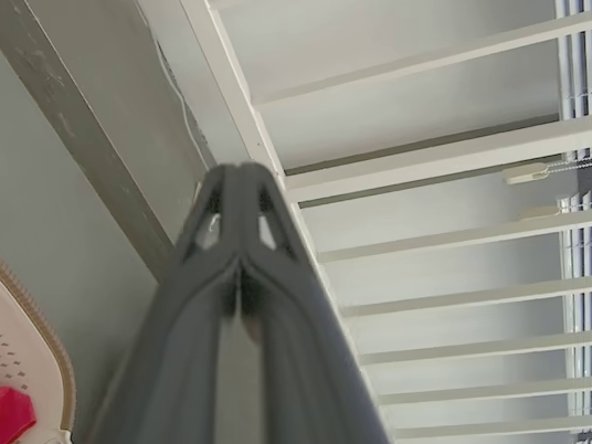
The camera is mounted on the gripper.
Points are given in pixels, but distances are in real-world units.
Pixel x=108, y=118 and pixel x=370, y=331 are 0.884 m apart.
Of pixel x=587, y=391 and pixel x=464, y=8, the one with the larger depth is pixel x=587, y=391.
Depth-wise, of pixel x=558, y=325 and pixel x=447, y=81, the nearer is pixel x=447, y=81.
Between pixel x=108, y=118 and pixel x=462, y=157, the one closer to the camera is pixel x=108, y=118.
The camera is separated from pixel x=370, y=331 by 1.412 m.
